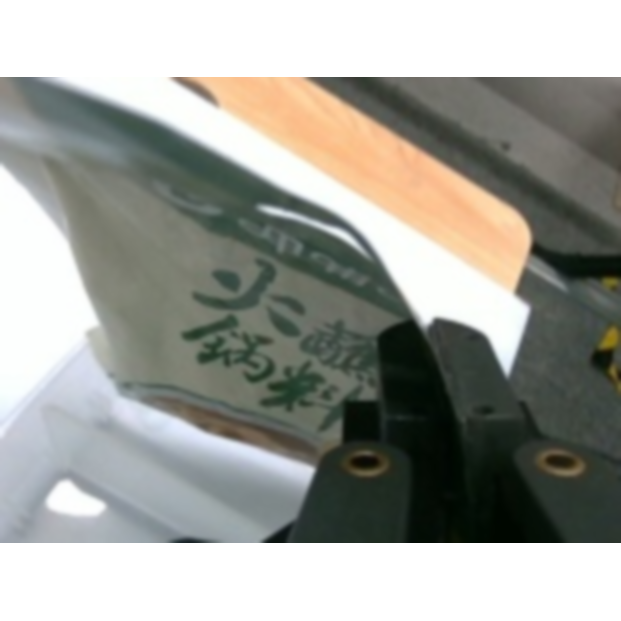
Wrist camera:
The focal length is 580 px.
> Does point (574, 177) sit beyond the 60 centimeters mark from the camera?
Yes.
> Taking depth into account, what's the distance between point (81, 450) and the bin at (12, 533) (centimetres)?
4 centimeters.
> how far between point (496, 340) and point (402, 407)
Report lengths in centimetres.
26 centimeters.
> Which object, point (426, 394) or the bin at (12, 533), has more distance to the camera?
The bin at (12, 533).
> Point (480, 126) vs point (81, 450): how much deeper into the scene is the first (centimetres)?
116 centimeters.
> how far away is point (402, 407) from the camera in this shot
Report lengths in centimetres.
9 centimeters.
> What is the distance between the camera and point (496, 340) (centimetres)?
33 centimeters.
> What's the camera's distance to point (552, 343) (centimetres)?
115 centimeters.
